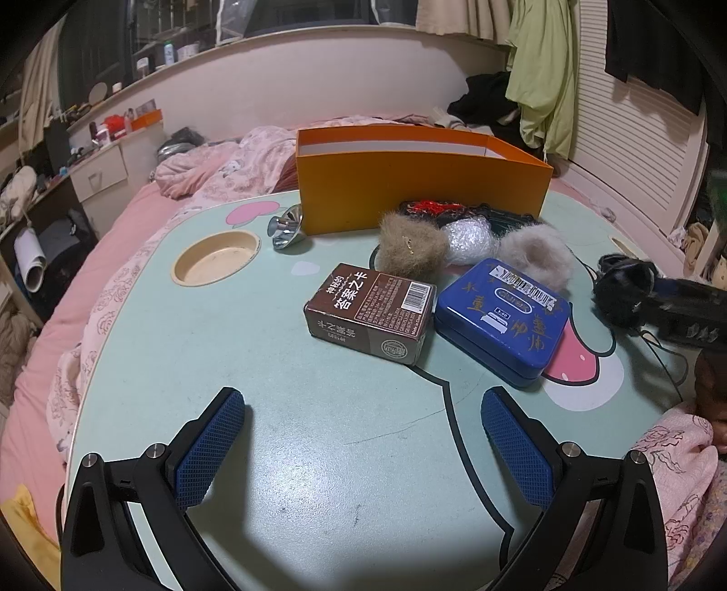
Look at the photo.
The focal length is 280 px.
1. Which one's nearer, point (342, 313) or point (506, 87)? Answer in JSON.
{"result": "point (342, 313)"}
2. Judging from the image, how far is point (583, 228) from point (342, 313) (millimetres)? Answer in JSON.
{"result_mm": 325}
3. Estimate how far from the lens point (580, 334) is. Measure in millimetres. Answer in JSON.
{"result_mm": 138}
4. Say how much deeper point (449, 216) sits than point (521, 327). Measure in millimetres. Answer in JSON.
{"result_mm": 69}
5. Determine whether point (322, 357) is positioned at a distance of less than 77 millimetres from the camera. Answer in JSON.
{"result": false}
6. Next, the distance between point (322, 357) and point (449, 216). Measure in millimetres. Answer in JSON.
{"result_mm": 131}
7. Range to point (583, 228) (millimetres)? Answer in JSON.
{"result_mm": 256}
